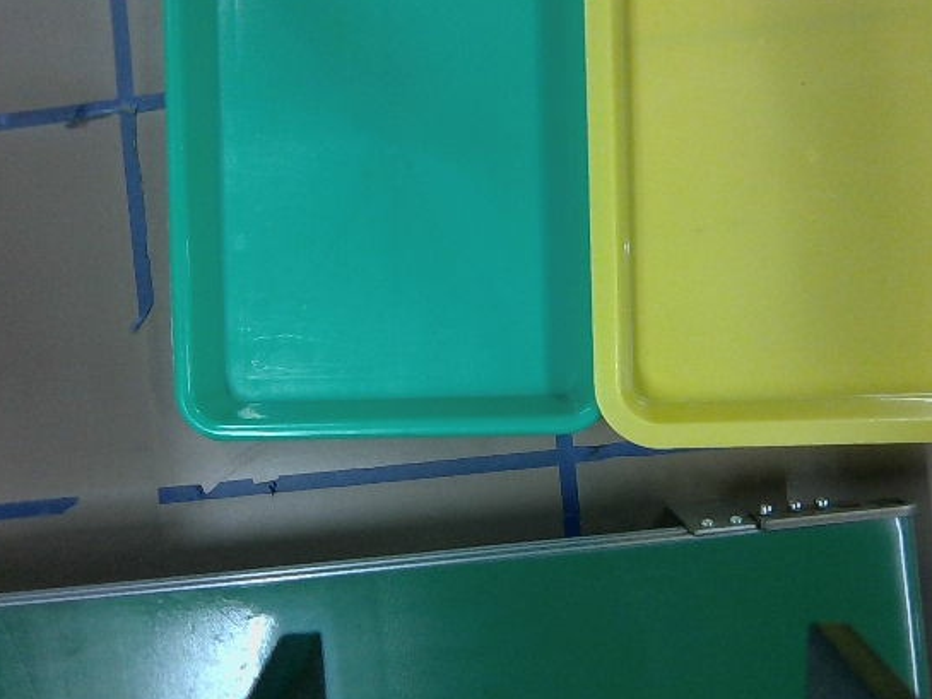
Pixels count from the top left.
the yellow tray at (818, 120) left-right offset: right: 171 mm
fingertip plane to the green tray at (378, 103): 332 mm
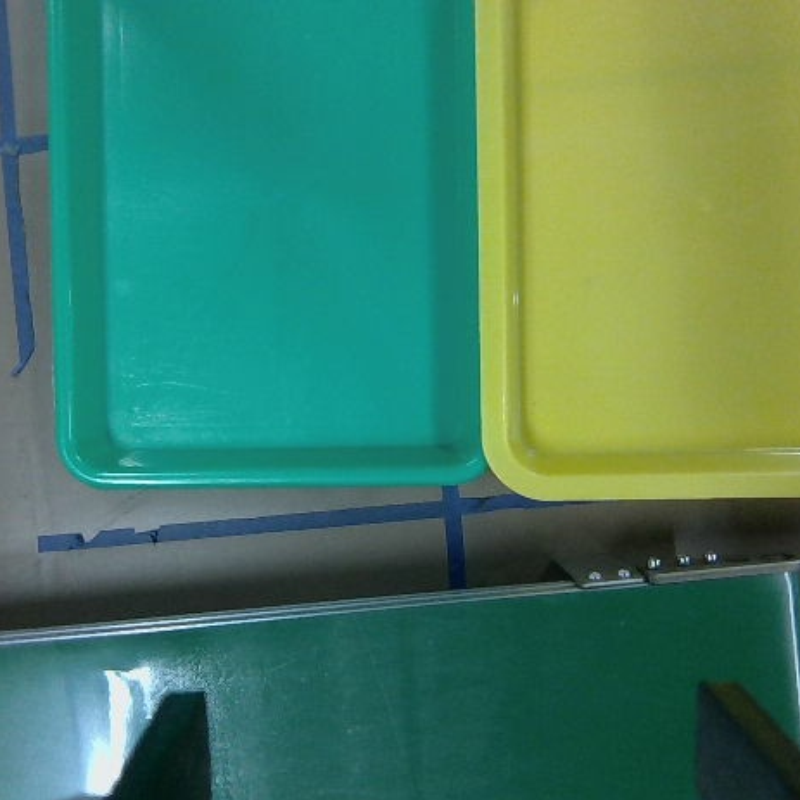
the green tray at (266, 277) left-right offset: left: 83 mm
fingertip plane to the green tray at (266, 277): 323 mm
